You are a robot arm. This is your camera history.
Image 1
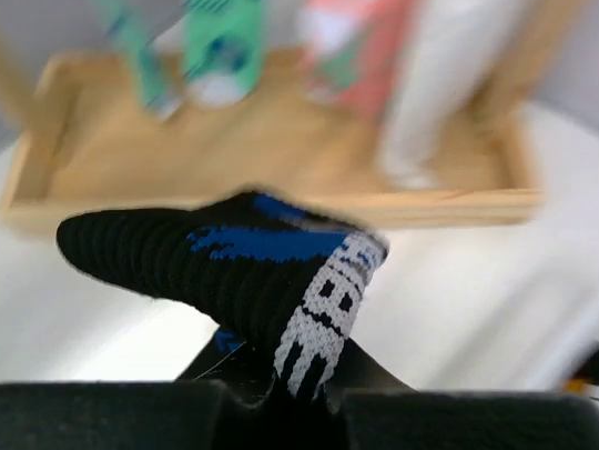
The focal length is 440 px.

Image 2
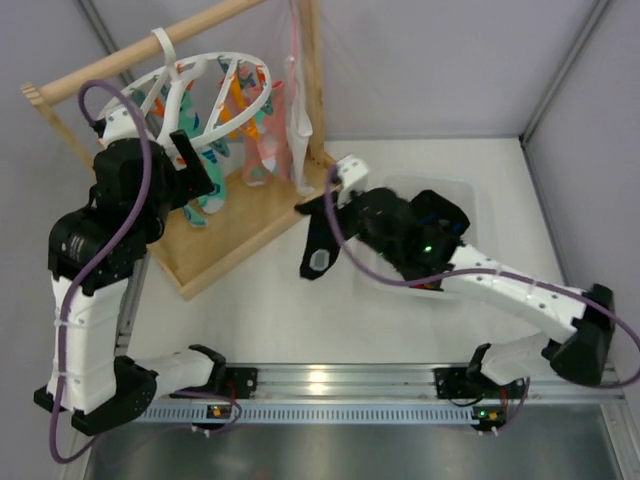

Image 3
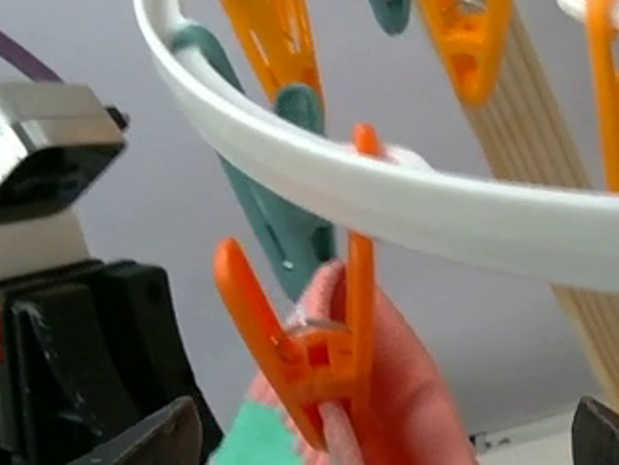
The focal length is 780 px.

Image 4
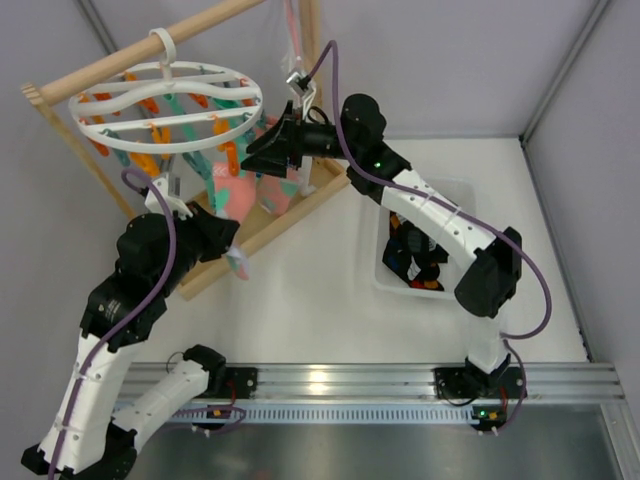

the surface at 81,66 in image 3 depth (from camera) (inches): 24.8
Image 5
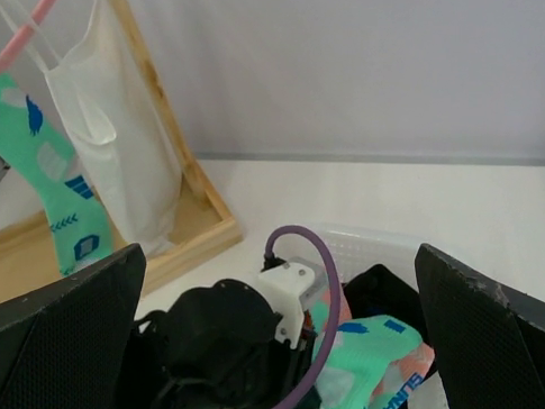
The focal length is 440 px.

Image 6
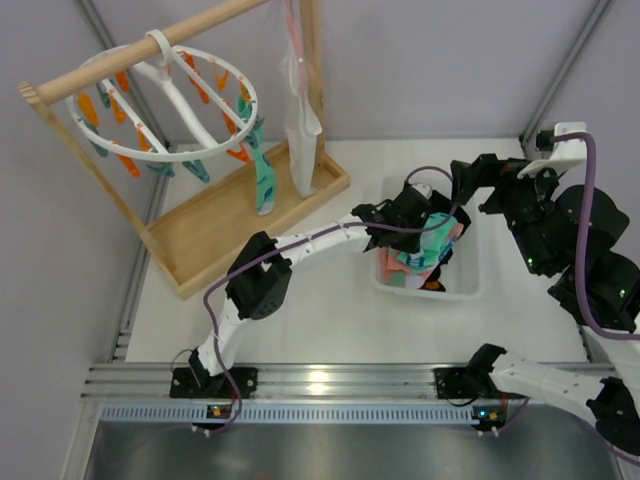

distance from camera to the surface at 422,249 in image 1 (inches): 19.1
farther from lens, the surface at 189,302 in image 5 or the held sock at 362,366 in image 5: held sock at 362,366 in image 5
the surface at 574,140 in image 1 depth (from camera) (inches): 21.7
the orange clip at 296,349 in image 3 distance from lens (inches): 6.1
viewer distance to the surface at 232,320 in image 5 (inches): 11.3
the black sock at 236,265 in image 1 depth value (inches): 3.9
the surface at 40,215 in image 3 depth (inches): 10.4
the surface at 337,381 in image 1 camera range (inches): 3.0
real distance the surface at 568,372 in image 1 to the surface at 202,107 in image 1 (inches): 20.6
